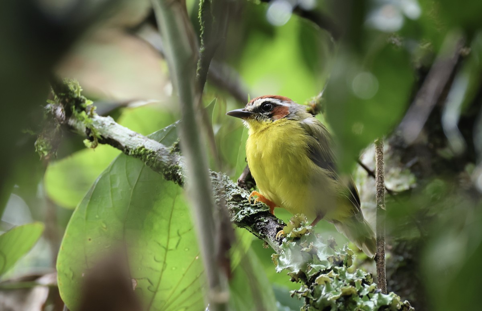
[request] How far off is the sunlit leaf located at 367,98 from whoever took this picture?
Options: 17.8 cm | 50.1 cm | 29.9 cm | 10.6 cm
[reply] 29.9 cm
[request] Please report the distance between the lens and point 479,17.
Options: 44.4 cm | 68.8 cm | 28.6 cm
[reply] 28.6 cm
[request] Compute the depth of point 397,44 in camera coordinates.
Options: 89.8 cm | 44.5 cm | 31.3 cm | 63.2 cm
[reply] 31.3 cm
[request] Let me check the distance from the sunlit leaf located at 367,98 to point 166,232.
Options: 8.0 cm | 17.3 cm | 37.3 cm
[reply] 17.3 cm
